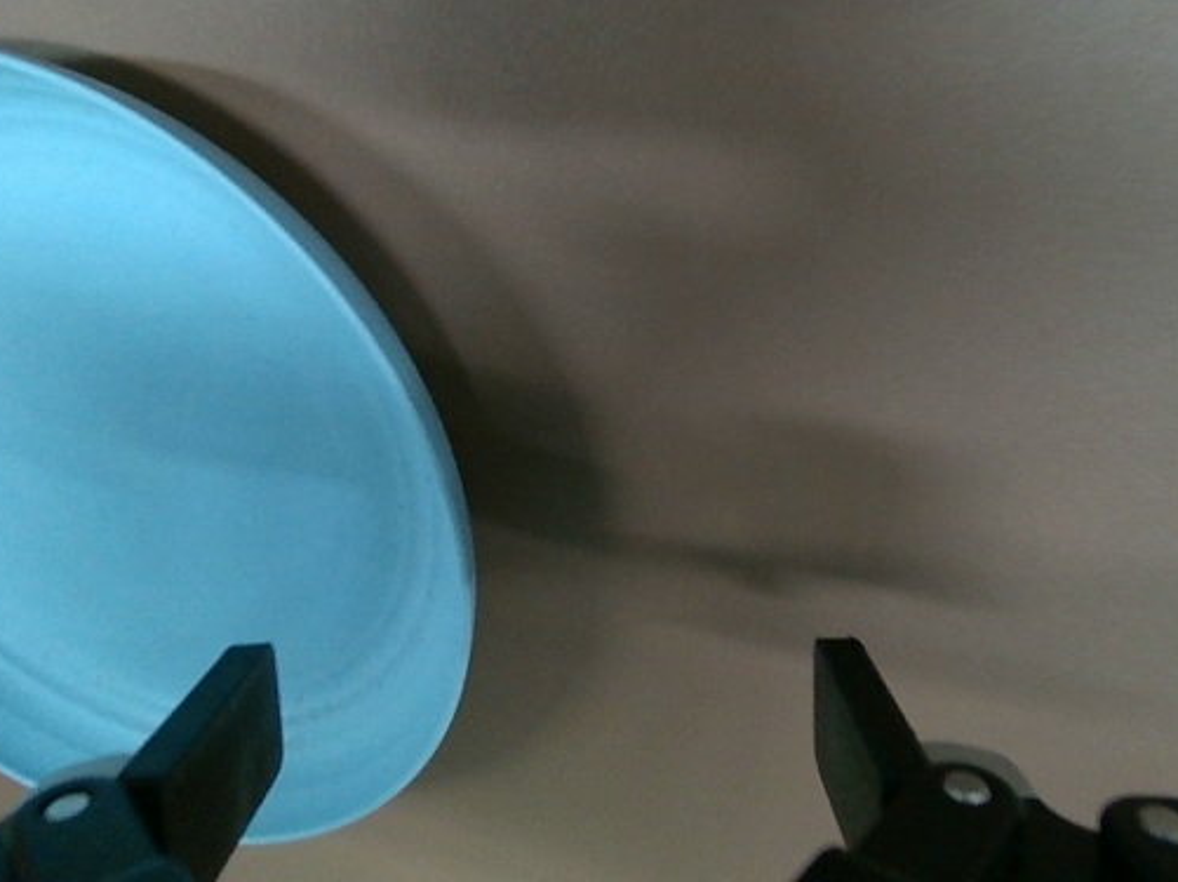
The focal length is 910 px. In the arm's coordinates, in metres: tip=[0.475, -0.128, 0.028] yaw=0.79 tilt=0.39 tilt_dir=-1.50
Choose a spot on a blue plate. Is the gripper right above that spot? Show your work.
Blue plate: at (111, 459)
Going straight down, the gripper lands at: (601, 537)
Gap right in the picture ≈ -0.124 m
Gap up in the picture ≈ 0.001 m
Picture right, in the arm's axes = (cos(yaw), sin(yaw)) = (cos(0.79), sin(0.79)) = (0.704, 0.710)
Picture up, in the arm's axes = (-sin(yaw), cos(yaw)) = (-0.710, 0.704)
Move = gap right × picture right + gap up × picture up = -0.124 × (0.704, 0.710) + 0.001 × (-0.710, 0.704) = (-0.088, -0.087) m
New position = tip + move = (0.475, -0.128) + (-0.088, -0.087) = (0.387, -0.215) m
Length of the move = √((-0.088)² + (-0.087)²) = 0.124 m
Lined up (within 0.02 m)? 0.124 ≥ 0.02, so no
